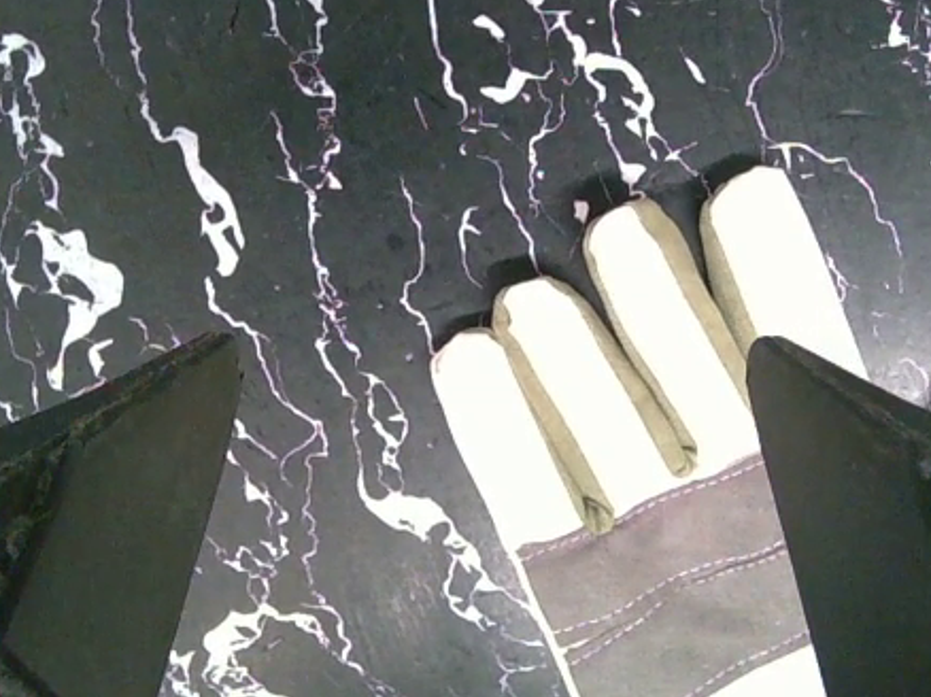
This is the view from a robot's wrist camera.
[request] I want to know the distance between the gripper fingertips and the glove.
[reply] about 0.145 m
